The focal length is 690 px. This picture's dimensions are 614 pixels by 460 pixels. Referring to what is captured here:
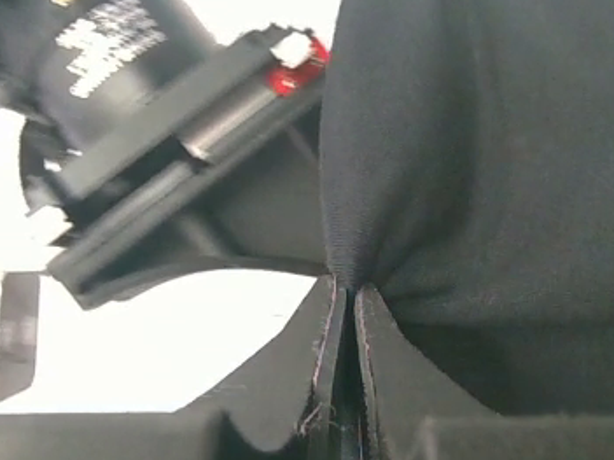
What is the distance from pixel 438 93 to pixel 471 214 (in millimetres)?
31

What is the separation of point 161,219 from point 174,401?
5.90 inches

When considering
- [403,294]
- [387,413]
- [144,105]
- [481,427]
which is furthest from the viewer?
[144,105]

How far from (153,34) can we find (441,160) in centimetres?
9.0

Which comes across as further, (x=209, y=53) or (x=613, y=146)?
(x=209, y=53)

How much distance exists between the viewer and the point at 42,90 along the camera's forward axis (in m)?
0.202

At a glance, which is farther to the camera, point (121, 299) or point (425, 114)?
point (121, 299)

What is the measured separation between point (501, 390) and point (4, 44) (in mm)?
171

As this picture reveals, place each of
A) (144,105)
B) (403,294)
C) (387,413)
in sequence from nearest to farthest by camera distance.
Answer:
(387,413) < (403,294) < (144,105)

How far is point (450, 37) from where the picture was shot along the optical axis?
17.3 cm

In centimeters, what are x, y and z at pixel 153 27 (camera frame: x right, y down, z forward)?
(-4.3, -5.8, 19.6)

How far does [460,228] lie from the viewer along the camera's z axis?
0.167 meters

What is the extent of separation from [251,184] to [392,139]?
5.1cm

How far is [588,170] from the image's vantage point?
166 mm

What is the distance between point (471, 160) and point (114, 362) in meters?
0.230

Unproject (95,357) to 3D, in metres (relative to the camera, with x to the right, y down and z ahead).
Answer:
(-0.104, 0.063, 0.347)

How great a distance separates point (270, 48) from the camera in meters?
0.189

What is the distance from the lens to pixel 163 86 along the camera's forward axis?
19.0 centimetres

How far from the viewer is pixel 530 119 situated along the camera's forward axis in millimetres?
172

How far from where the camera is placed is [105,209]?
7.39 inches

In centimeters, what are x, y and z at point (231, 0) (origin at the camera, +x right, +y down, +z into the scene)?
(-3.5, -10.7, 32.1)

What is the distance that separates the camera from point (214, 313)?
304 millimetres

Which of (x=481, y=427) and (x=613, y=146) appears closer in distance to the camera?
(x=481, y=427)
